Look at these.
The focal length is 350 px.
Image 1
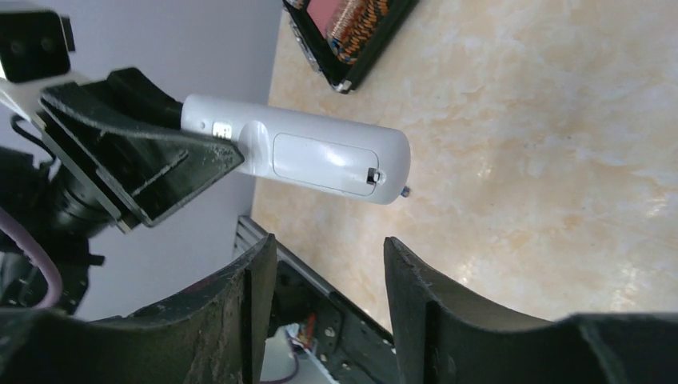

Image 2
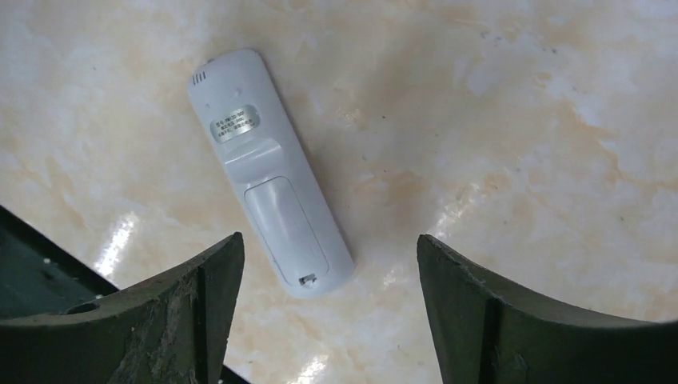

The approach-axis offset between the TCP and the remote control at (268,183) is 1.6 inches.
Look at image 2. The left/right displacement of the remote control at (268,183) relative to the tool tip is 1.3 inches to the left.
